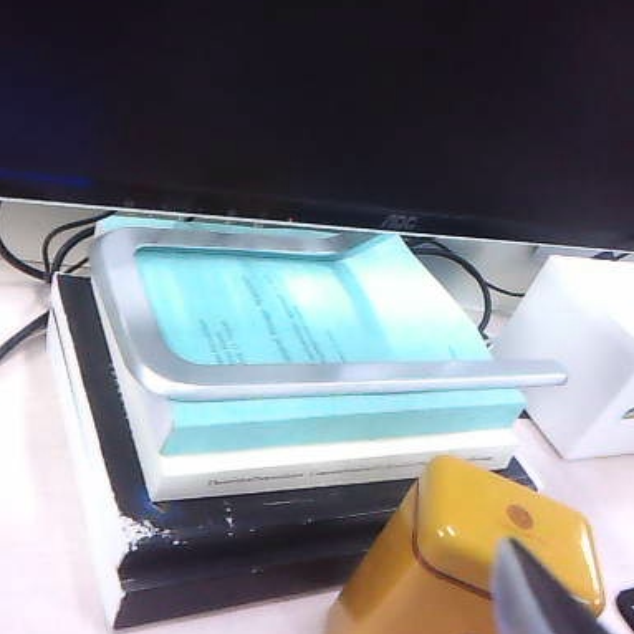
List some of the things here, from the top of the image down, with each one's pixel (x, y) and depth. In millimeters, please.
white book: [308, 465], 422 mm
black book: [176, 558], 381 mm

